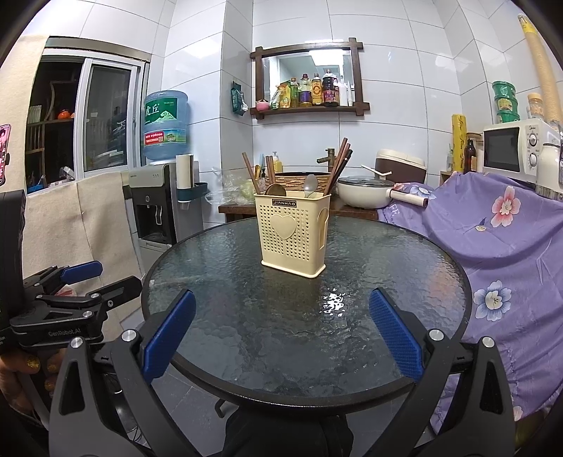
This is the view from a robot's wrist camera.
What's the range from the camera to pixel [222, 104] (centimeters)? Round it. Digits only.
104

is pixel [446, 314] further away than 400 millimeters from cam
no

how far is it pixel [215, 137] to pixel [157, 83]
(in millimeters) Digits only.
683

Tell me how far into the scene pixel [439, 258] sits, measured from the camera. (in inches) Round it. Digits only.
17

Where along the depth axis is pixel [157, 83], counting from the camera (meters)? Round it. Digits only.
1.05

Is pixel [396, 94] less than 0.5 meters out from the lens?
no

